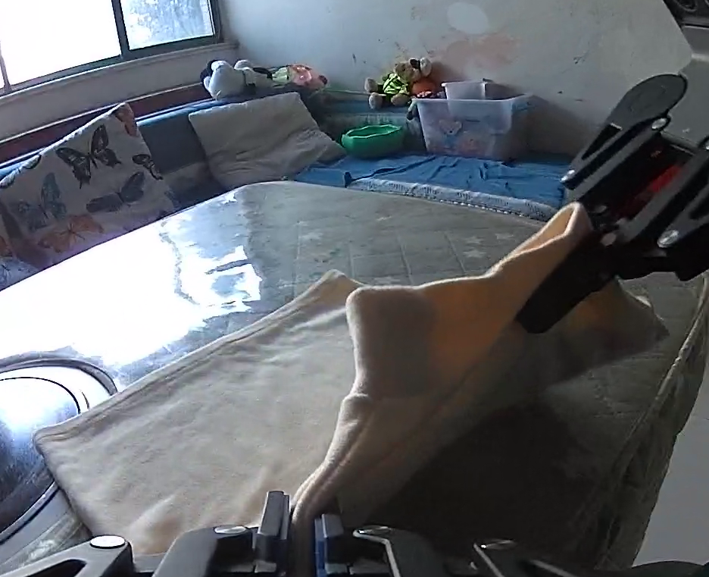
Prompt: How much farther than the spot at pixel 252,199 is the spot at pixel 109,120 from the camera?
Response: 111.3cm

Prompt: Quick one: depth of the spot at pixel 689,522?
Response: 100.4cm

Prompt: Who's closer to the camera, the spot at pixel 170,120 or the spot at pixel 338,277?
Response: the spot at pixel 338,277

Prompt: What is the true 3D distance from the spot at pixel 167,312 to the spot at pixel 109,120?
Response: 175.9cm

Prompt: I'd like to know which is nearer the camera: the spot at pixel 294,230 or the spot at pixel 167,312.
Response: the spot at pixel 167,312

